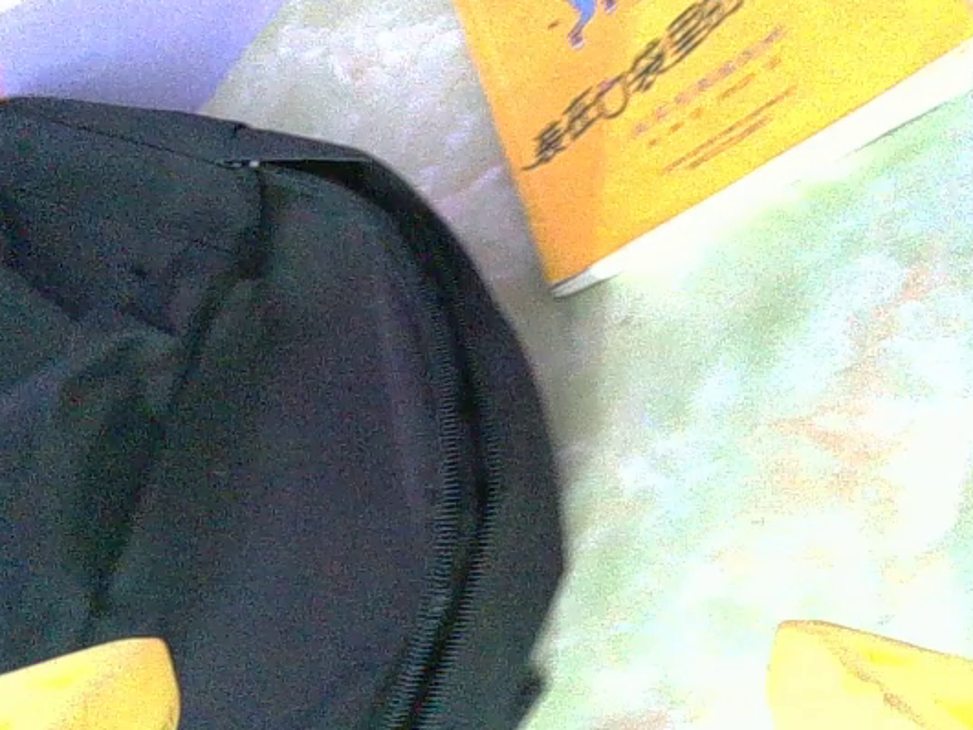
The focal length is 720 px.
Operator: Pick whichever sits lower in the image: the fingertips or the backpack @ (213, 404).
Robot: In the image, the fingertips appear lower than the backpack @ (213, 404).
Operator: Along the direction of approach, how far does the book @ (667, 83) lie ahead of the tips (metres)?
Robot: 0.200 metres forward.
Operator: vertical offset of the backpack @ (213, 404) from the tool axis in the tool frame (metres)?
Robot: It's 0.065 metres down.
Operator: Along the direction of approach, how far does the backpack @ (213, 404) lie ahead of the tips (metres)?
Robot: 0.210 metres forward.
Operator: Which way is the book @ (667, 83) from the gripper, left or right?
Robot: Confirmed: right.
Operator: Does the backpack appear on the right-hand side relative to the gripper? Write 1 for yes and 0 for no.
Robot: 0
